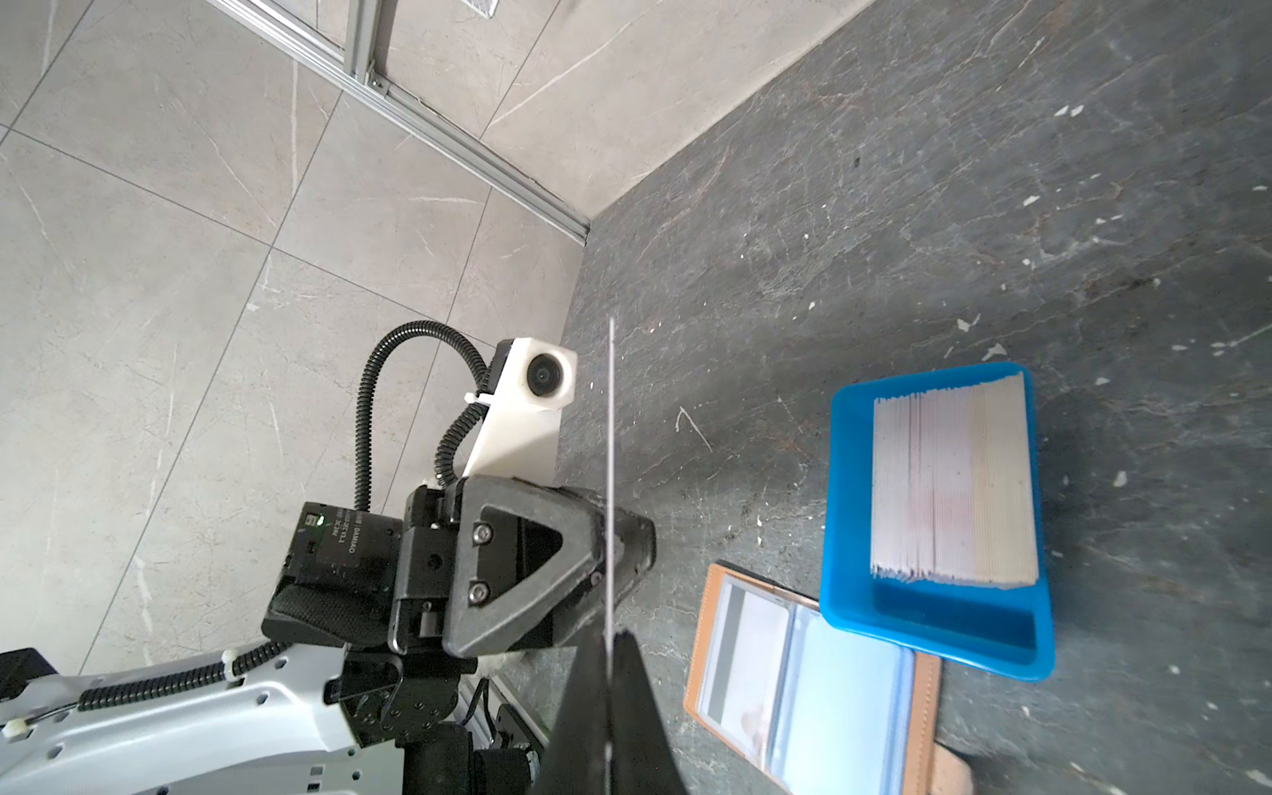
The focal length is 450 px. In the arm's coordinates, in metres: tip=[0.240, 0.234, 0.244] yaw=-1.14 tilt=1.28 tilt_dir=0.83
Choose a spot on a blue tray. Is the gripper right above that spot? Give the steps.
Blue tray: pixel (987, 627)
Spot straight below the gripper: (1007, 707)
Offset right in the picture ≈ 0.007 m (measured in the arm's xy plane; from this camera angle, the point appears left of the landing spot)
Offset up in the picture ≈ 0.031 m
Picture right, in the arm's axes = (cos(yaw), sin(yaw)) = (cos(-1.14), sin(-1.14)) = (0.418, -0.909)
Picture up, in the arm's axes = (-sin(yaw), cos(yaw)) = (0.909, 0.418)
Move = offset right × picture right + offset up × picture up = 0.007 × (0.418, -0.909) + 0.031 × (0.909, 0.418) = (0.031, 0.007) m
Goal = tip + move = (0.240, 0.234) + (0.031, 0.007) = (0.271, 0.241) m
Distance to move = √(0.031² + 0.007²) = 0.032 m
Lined up (within 0.02 m)? 0.032 ≥ 0.02, so no
